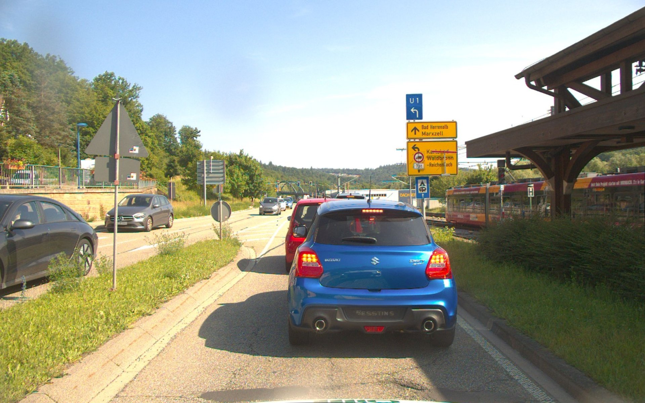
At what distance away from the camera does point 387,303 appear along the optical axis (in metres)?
5.20

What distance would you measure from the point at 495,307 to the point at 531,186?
24.9 metres

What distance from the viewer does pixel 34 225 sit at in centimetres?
836

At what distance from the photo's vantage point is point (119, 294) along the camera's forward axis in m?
7.21

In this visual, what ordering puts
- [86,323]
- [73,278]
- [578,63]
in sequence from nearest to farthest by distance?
[86,323] < [73,278] < [578,63]

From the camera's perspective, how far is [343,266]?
5.22 m

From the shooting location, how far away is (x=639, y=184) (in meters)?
23.1

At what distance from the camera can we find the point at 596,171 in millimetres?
27674

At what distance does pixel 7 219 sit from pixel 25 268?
2.88 ft

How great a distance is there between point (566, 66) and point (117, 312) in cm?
1139

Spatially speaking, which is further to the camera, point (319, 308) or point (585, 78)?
point (585, 78)

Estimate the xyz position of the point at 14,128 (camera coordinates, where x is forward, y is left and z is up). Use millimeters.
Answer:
(71151, 41116, 8682)

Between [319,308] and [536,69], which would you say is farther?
[536,69]

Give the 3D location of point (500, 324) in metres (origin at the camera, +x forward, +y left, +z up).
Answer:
(6.25, -1.98, -1.39)

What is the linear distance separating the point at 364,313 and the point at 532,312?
2.46 metres

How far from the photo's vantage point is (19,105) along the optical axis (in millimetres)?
70843

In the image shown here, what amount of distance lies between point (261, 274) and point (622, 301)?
645cm

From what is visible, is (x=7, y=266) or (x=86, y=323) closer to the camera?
(x=86, y=323)

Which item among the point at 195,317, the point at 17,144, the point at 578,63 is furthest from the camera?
the point at 17,144

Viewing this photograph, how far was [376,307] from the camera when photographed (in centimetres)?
521

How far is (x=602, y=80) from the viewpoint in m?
13.2

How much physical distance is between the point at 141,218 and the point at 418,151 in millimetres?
11918

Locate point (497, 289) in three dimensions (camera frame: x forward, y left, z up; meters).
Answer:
(7.90, -2.47, -1.27)
